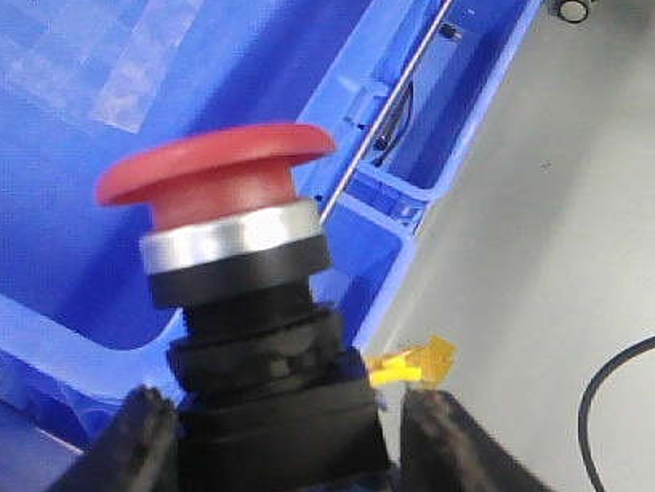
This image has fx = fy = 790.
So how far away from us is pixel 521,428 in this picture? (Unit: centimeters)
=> 130.1 centimeters
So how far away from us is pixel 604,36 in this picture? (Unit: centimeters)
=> 169.2 centimeters
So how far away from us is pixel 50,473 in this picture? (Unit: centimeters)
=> 31.0 centimeters
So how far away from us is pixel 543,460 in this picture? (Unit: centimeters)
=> 128.2 centimeters
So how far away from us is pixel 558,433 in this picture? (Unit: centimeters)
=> 130.4 centimeters
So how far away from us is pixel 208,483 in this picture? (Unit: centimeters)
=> 11.1 centimeters
